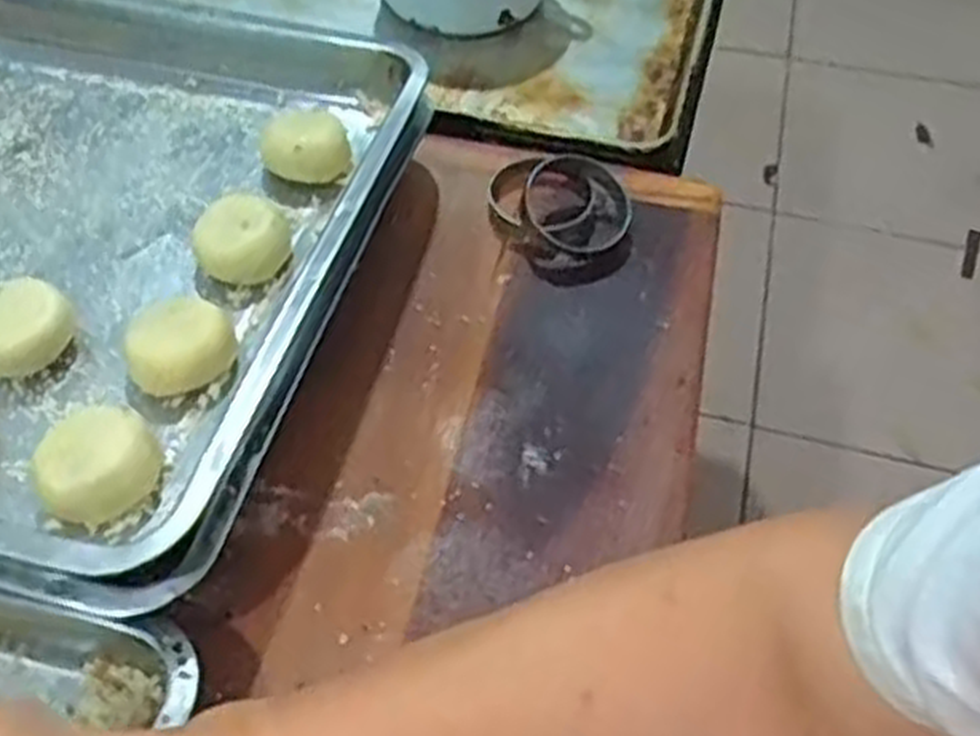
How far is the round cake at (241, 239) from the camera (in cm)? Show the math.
Endpoints: (191, 238), (291, 238)
Actual size ≈ 5.6 cm
Size in pixels = 291 - 191 = 100 px
Focal length ≈ 1060 px
Distance from the camera = focal length × actual size / size in pixels = 1060 × 5.6 / 100 = 59.4 cm
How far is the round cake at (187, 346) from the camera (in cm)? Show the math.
Endpoints: (124, 345), (238, 345)
Actual size ≈ 5.7 cm
Size in pixels = 238 - 124 = 114 px
Distance from the camera = focal length × actual size / size in pixels = 1060 × 5.7 / 114 = 53.0 cm
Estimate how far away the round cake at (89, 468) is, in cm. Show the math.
Endpoints: (30, 467), (163, 467)
Actual size ≈ 6.0 cm
Size in pixels = 163 - 30 = 133 px
Distance from the camera = focal length × actual size / size in pixels = 1060 × 6.0 / 133 = 47.8 cm
